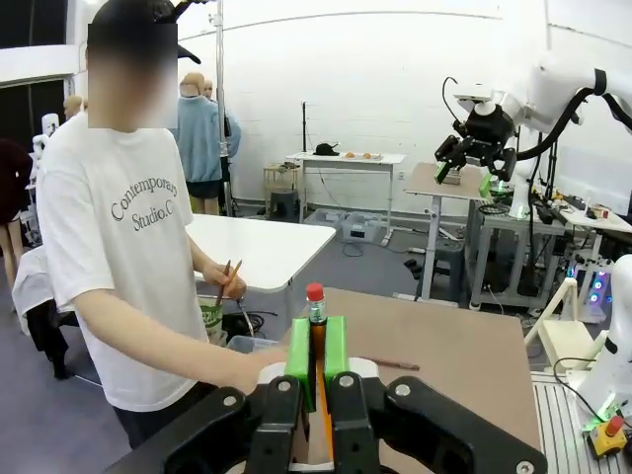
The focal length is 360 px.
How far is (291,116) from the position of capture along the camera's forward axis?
428.9cm

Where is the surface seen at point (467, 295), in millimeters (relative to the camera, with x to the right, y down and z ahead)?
(1146, 380, 2591)

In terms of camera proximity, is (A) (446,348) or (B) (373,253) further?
(B) (373,253)

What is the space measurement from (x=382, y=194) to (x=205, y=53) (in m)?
3.110

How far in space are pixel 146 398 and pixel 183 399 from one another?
0.099 metres

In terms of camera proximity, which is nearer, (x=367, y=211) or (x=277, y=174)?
(x=277, y=174)

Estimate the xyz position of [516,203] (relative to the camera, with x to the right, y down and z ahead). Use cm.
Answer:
(134.5, -29.0, 217.3)

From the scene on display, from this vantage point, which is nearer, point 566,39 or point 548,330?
point 548,330

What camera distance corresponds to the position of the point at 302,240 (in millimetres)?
1427

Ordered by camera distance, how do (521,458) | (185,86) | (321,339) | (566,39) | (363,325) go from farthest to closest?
(566,39) → (185,86) → (363,325) → (321,339) → (521,458)

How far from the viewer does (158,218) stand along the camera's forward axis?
2.050ft

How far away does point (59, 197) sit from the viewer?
1.461 ft

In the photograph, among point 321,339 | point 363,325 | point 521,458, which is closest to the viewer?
point 521,458

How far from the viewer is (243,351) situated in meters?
2.069

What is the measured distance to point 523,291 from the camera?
2343 millimetres

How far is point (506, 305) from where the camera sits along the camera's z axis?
2427mm

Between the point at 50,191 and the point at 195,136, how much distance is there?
231.5cm

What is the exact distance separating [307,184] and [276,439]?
4.554 m

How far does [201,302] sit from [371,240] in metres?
2.279

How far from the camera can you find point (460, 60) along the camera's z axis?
3.396 metres

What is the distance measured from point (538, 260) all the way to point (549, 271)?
0.936ft

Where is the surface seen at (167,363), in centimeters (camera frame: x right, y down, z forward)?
(-20.9, 16.2, 44.6)

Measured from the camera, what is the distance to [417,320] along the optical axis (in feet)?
2.986
